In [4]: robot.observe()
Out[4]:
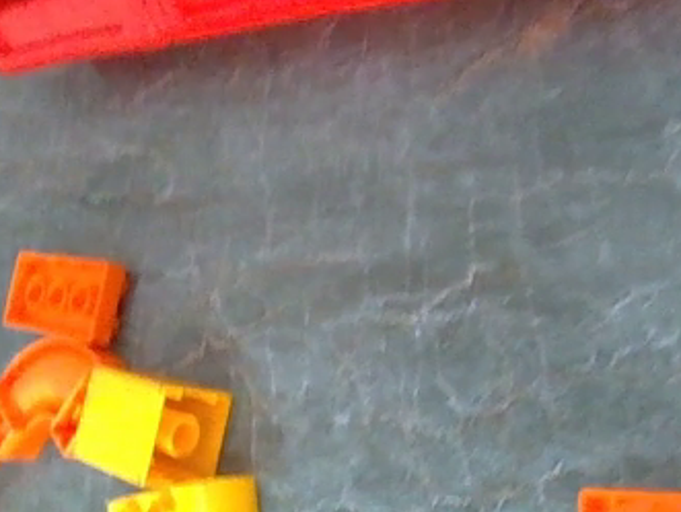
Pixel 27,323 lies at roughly thirty-three centimetres from the camera.
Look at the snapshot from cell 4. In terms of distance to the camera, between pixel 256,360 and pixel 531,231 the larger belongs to pixel 256,360.
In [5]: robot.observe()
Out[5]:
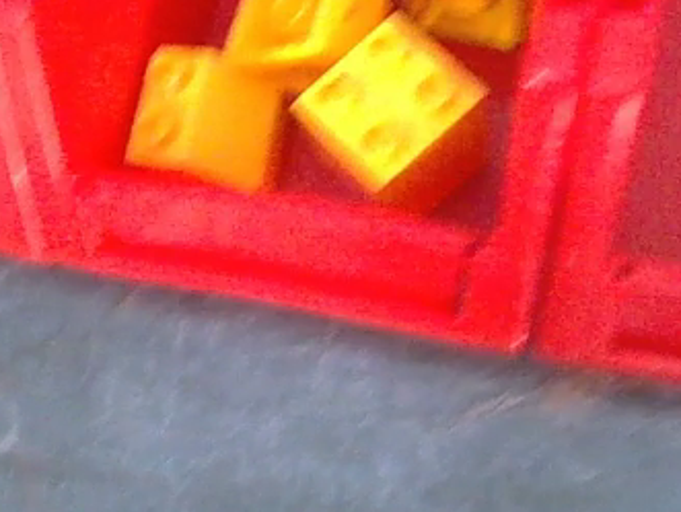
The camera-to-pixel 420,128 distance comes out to eighteen centimetres.
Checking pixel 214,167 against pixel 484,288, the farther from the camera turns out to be pixel 214,167.
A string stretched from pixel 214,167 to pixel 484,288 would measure eight centimetres.
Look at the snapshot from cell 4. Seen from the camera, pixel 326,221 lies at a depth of twenty-seven centimetres.
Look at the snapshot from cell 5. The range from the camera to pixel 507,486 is twenty centimetres.
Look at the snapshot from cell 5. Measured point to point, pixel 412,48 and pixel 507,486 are eleven centimetres apart.
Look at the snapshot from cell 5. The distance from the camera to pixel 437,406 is twenty-one centimetres.
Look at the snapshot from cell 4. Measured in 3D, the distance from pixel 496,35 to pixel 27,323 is twenty-two centimetres.
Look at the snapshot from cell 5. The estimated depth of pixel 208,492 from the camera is twenty-one centimetres.
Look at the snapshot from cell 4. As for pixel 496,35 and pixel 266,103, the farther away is pixel 266,103.
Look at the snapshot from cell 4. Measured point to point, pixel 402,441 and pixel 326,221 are eight centimetres apart.
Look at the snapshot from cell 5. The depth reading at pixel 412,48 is nineteen centimetres.
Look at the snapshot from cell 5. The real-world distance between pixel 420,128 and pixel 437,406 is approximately seven centimetres.
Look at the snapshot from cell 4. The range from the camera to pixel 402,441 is twenty-three centimetres.
